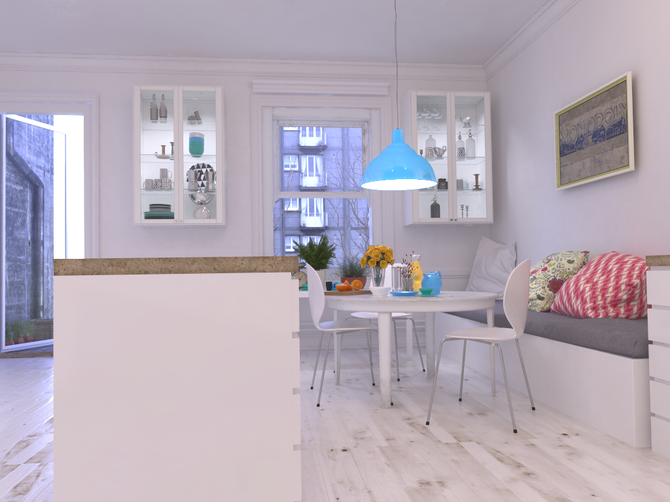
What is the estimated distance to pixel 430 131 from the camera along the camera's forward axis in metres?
5.68

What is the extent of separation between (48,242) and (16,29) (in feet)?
7.55

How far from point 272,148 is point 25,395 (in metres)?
3.30

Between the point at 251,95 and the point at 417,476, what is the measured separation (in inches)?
178

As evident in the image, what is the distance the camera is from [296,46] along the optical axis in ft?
18.1

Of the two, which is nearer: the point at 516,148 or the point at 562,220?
the point at 562,220

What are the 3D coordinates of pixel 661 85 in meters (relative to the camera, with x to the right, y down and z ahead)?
(1.94, -0.99, 3.45)

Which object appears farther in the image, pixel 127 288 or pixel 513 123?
pixel 513 123

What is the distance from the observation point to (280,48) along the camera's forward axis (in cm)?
558

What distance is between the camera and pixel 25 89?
18.5ft

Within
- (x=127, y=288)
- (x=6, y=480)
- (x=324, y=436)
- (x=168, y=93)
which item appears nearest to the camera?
(x=127, y=288)

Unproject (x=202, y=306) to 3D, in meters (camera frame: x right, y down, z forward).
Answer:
(-0.36, 0.15, 1.59)

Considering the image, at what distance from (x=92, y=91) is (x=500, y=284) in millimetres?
4396

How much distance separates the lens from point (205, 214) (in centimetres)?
541

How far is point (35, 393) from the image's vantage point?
12.8 feet

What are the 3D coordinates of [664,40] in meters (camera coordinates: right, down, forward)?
(1.94, -1.24, 3.42)

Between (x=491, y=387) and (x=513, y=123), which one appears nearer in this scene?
(x=491, y=387)

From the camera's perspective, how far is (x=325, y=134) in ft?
20.1

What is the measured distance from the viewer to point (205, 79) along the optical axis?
19.2 feet

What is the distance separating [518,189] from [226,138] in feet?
9.47

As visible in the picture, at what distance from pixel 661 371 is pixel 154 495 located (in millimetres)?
2063

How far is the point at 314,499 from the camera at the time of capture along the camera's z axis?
2.03 meters

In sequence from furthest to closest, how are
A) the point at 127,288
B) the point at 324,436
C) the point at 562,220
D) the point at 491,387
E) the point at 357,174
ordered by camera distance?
the point at 357,174
the point at 562,220
the point at 491,387
the point at 324,436
the point at 127,288
